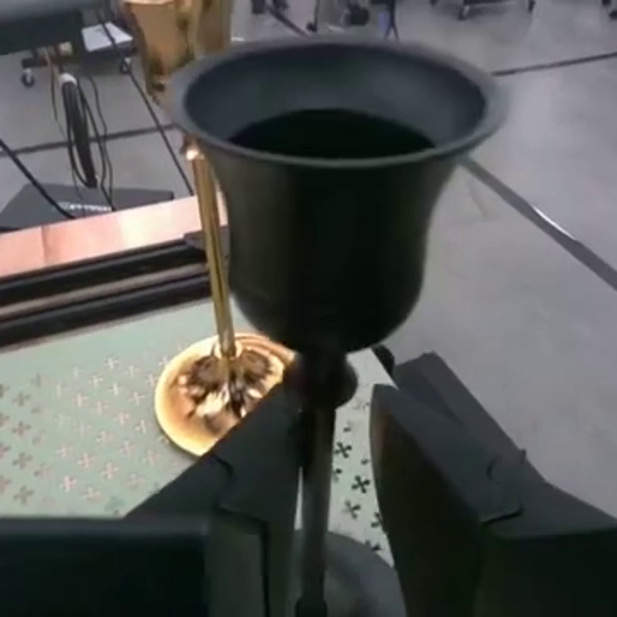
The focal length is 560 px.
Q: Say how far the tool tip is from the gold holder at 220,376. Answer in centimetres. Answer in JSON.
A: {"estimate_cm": 11.9}
